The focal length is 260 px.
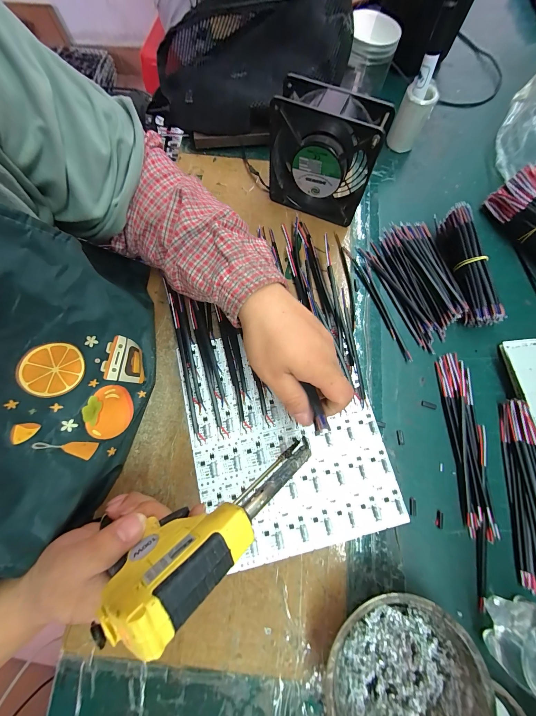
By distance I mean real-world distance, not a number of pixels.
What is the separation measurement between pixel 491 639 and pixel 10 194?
1.730 ft

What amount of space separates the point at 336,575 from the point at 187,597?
17.1 centimetres

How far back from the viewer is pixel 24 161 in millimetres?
187

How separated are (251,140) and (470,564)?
23.04 inches

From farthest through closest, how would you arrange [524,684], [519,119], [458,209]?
[519,119], [458,209], [524,684]

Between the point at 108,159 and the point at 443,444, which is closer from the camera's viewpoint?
the point at 108,159

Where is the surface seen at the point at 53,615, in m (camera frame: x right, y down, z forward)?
(-0.148, 0.178, 0.178)

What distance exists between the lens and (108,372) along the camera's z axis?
0.805ft

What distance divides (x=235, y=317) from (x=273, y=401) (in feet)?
0.361

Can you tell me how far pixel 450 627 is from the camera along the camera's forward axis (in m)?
0.216

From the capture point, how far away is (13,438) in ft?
0.634

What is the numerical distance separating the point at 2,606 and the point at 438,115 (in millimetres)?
769

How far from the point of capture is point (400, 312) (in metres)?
0.328

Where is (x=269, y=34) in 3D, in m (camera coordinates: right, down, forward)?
(0.002, -0.421, 0.336)

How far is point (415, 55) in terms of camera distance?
1.260 feet

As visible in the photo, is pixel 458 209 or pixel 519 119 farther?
pixel 519 119

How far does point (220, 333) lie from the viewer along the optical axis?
318 millimetres

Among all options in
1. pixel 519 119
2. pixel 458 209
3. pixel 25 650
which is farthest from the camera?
pixel 25 650

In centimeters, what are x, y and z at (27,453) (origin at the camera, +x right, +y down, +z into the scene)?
(-18.7, 7.4, 20.0)

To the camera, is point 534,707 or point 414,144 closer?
point 534,707

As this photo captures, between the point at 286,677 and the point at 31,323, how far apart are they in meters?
0.368

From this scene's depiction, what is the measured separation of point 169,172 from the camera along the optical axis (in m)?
0.258

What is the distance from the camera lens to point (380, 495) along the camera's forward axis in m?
0.269
